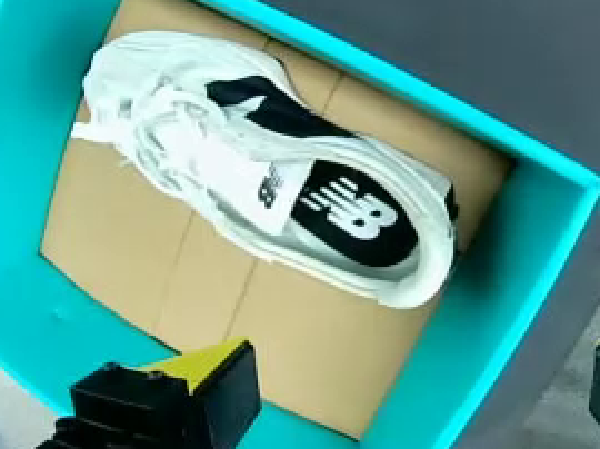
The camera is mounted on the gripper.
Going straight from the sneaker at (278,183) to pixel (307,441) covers 244 mm.
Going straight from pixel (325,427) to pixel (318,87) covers 294 mm.
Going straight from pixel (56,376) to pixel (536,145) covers 361 mm.
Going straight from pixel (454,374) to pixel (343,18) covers 260 mm.
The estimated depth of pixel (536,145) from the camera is 192 mm.
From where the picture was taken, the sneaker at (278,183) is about 260 mm away.
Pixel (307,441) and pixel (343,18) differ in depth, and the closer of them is pixel (343,18).
